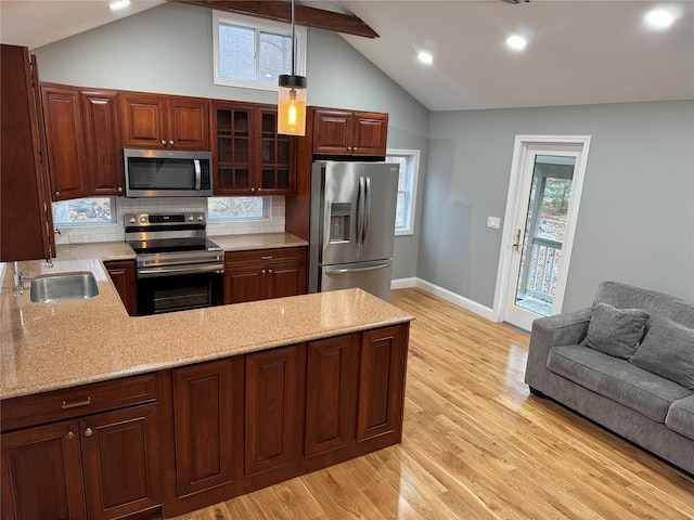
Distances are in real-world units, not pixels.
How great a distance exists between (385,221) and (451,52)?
176cm

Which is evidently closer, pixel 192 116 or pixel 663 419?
pixel 663 419

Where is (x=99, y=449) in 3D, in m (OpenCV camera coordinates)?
(-1.10, 0.84, 2.10)

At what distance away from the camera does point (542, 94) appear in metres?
4.51

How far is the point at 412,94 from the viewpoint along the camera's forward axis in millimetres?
5953

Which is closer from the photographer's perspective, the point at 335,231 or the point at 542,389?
the point at 542,389

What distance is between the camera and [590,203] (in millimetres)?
4348

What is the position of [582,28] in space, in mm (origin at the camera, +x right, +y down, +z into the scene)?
(1689, -1658, 3367)

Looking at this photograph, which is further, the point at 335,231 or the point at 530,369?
the point at 335,231

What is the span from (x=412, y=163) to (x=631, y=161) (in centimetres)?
276

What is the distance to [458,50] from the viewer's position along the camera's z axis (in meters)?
4.43

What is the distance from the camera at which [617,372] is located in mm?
3258

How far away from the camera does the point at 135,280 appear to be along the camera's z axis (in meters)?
4.08

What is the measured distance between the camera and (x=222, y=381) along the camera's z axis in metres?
2.34

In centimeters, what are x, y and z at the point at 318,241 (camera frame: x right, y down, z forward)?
(-29, -19, 476)

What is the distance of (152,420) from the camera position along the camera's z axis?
219cm

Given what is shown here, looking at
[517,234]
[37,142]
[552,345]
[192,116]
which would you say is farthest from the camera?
[517,234]

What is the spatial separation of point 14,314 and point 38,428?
85 cm

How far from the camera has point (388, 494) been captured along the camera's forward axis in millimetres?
2648

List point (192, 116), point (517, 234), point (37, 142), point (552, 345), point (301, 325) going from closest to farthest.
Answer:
point (37, 142) < point (301, 325) < point (552, 345) < point (192, 116) < point (517, 234)

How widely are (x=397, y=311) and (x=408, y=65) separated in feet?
11.2

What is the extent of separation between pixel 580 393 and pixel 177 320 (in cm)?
287

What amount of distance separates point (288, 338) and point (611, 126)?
3519 mm
